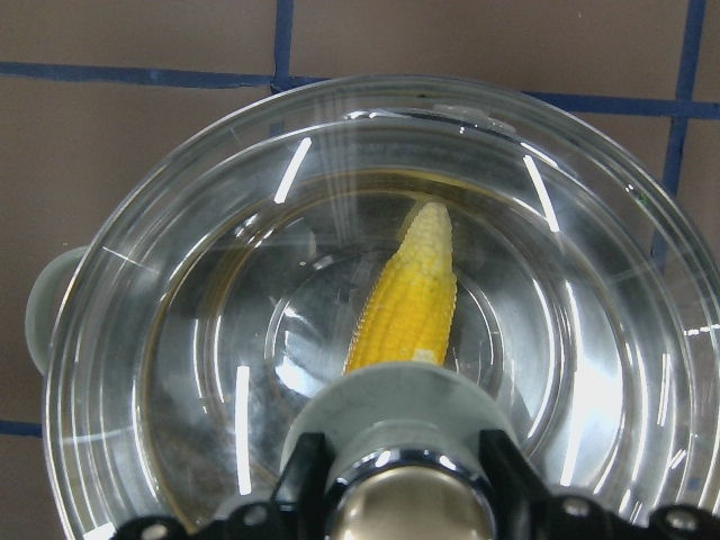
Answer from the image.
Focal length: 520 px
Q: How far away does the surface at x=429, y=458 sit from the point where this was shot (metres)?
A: Around 0.128 m.
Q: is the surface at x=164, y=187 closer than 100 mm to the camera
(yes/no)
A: no
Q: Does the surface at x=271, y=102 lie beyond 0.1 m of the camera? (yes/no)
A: yes
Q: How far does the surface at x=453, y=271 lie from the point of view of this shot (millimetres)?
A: 287 mm from the camera.
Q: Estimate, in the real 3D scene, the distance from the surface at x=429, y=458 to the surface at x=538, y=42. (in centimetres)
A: About 26.8 cm.
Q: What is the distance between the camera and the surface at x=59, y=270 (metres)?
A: 0.211 m from the camera.
